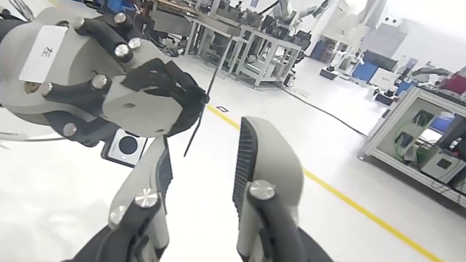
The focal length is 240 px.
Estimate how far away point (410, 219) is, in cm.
203.2
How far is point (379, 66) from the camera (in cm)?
537.7
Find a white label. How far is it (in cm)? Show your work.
Pixel: (44, 51)
Endpoints: (30, 82), (55, 26)
Size in the image = √((55 - 30)² + (82 - 26)²) = 61 px
Real size ≈ 3.9 cm
Depth = focal length · real size / size in the image = 240 · 3.9 / 61 = 15.3 cm
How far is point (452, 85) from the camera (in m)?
2.49
